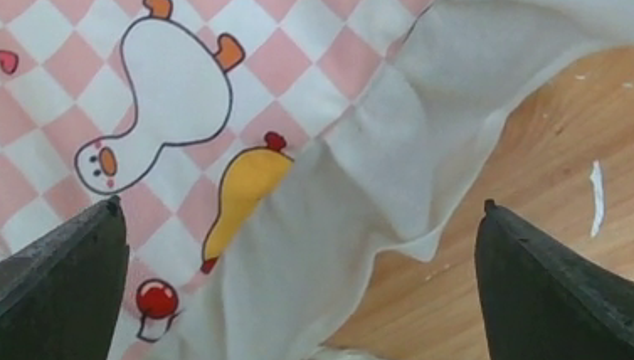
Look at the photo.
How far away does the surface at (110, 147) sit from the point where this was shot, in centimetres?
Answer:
Roughly 21.6 cm.
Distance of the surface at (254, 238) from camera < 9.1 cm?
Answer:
nope
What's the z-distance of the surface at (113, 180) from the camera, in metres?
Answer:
Depth: 0.215 m.
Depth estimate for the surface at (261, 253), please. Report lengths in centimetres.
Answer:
The camera is 22.2 cm from the surface at (261, 253).
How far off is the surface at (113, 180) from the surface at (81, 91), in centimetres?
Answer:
About 2.9 cm, straight-line.
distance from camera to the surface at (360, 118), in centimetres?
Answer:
Somewhere near 21.5 cm.
